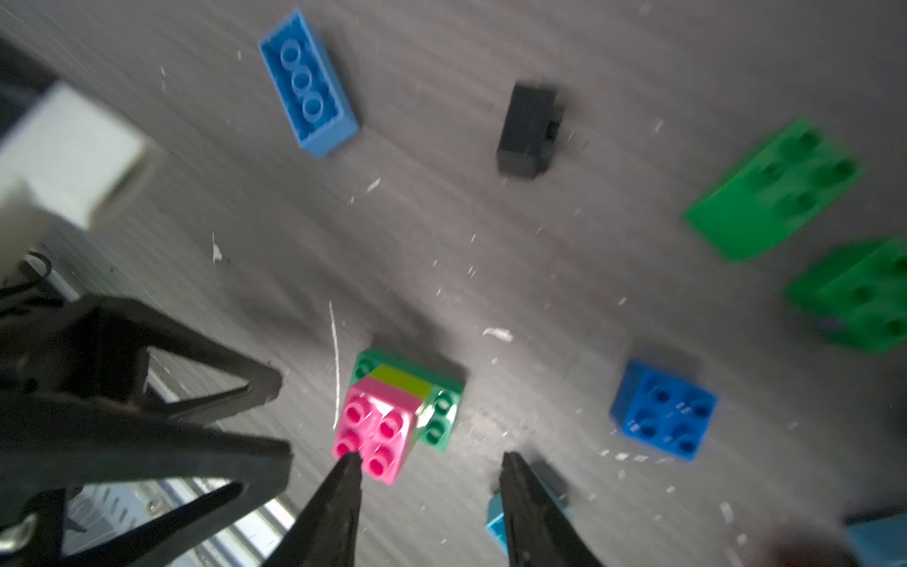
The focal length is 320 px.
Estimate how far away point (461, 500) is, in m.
0.19
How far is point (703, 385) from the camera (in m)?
0.16
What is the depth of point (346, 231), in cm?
20.1
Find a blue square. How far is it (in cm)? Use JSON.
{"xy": [662, 410], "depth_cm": 14.3}
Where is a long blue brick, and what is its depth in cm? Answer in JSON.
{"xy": [306, 83], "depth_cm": 18.5}
